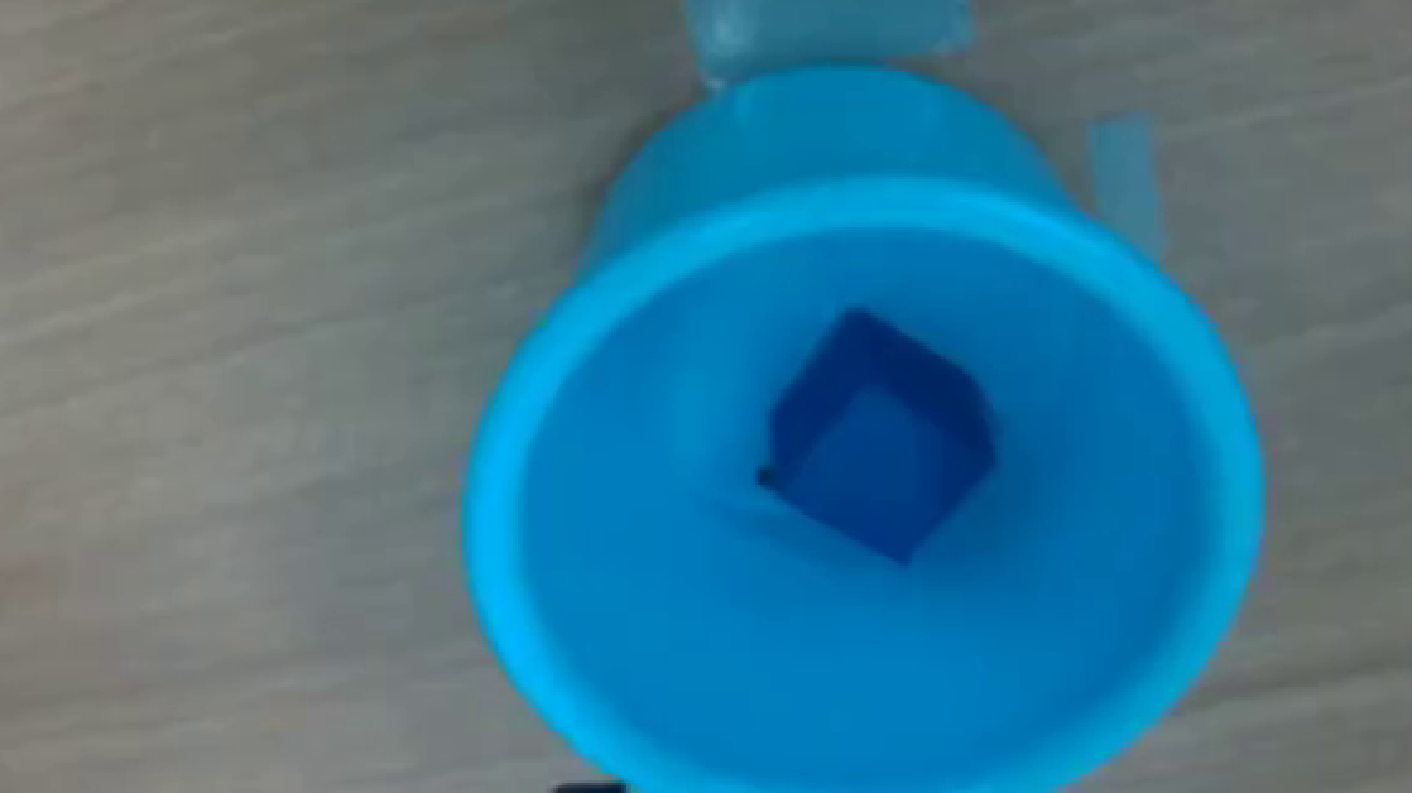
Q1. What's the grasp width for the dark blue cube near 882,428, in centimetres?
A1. 3.5

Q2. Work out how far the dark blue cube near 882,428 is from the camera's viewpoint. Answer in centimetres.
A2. 23.7

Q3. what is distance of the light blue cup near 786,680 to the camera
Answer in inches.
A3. 9.2

